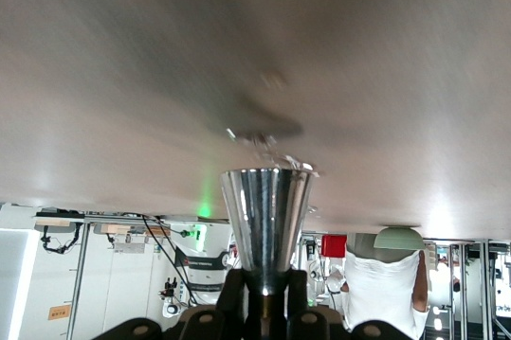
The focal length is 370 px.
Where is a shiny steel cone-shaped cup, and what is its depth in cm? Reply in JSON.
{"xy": [265, 199], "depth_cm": 14.0}
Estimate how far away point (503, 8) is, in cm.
7.0
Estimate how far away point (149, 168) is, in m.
0.265
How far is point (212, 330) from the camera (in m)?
0.112
